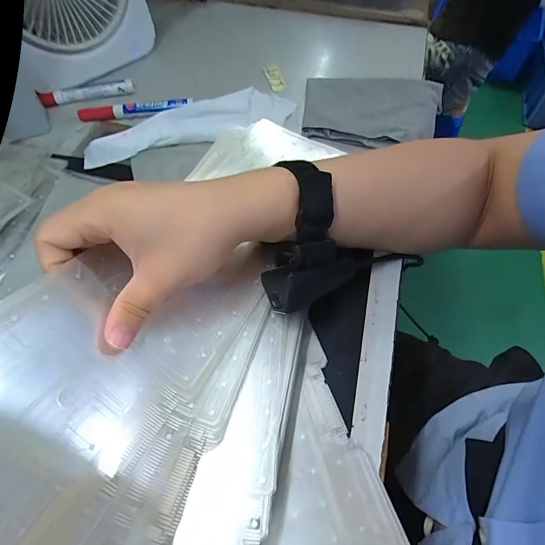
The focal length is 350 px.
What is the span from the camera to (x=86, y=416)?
0.611 feet

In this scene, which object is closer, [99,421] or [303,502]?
[99,421]

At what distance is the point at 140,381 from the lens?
0.211m

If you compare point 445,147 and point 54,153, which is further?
point 54,153

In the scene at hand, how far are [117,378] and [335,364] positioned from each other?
0.155 metres

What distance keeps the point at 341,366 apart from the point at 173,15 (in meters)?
0.670

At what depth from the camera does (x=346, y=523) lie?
213 millimetres

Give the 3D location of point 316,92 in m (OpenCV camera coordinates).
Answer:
(0.057, -0.235, 0.451)

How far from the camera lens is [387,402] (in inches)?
10.04

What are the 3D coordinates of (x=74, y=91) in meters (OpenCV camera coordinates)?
(-0.254, -0.233, 0.444)

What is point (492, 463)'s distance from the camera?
13.48 inches

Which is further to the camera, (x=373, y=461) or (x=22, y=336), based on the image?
(x=373, y=461)

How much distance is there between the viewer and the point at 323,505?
0.716 ft

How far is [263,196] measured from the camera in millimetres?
223

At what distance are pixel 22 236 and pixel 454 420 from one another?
518mm

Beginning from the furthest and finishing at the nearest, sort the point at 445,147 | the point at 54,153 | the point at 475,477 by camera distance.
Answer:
the point at 54,153 > the point at 475,477 > the point at 445,147

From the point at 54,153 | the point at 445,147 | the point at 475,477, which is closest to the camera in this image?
the point at 445,147

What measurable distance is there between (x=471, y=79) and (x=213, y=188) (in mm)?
1213

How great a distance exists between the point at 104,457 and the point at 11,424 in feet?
0.156

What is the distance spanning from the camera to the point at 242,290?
0.868 feet

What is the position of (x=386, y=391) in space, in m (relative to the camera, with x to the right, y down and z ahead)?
(0.085, 0.089, 0.260)

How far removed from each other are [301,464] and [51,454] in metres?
0.146

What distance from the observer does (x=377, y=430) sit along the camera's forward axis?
0.245 meters
